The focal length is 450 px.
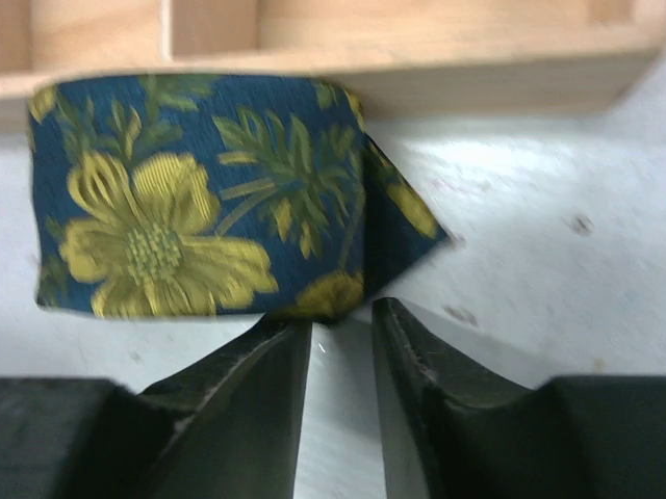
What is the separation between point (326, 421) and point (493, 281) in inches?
3.03

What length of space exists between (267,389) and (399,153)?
0.319 feet

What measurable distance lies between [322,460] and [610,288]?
112 mm

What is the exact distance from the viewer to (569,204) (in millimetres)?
131

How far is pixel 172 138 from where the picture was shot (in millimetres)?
100

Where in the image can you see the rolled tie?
(172, 199)

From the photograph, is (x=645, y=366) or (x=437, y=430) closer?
(x=437, y=430)

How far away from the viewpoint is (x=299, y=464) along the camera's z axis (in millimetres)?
166

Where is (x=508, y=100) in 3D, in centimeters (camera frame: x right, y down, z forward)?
(4.7, -4.0, 11.9)

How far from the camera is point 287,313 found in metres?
0.107

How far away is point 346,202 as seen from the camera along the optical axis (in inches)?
4.37

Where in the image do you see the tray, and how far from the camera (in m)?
(536, 87), 0.107 m

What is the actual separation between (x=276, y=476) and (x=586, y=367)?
99mm

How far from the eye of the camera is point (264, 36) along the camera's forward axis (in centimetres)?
15.8

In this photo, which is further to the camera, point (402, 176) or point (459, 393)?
point (402, 176)

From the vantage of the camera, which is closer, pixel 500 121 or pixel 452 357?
pixel 452 357

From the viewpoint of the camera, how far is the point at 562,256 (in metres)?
0.132

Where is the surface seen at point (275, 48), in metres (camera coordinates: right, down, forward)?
(-0.020, -0.070, 0.157)

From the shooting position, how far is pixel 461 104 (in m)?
0.125
